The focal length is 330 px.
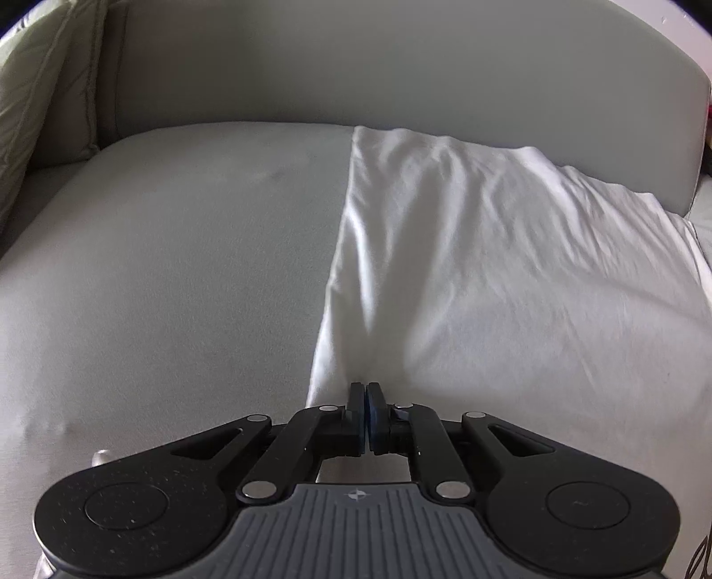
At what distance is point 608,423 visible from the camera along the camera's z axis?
141 millimetres

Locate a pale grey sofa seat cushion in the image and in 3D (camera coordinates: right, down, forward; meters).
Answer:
(169, 267), at (-0.122, -0.029, 0.191)

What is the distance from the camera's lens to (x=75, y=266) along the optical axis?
18.9 centimetres

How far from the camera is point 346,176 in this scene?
0.821 feet

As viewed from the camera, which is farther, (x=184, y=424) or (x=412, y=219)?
(x=412, y=219)

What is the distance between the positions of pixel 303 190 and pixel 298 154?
6.0 cm

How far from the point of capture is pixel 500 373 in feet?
0.524

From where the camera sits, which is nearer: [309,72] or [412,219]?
[412,219]

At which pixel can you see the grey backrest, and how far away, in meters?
[356,67], 0.294 meters

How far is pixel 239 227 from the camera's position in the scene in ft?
0.700

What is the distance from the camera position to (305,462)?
7.5cm

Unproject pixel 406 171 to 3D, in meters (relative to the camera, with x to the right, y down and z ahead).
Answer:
(0.040, -0.115, 0.257)

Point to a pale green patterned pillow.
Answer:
(40,103)

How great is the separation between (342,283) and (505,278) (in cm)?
10.3

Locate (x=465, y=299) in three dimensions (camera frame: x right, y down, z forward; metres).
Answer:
(0.062, -0.007, 0.186)

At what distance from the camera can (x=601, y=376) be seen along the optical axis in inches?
6.25

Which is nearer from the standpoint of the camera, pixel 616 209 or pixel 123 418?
pixel 123 418

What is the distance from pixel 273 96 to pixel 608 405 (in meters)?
0.430

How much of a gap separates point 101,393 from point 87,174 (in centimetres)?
32.3

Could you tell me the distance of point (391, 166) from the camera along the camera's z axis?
26.0 cm
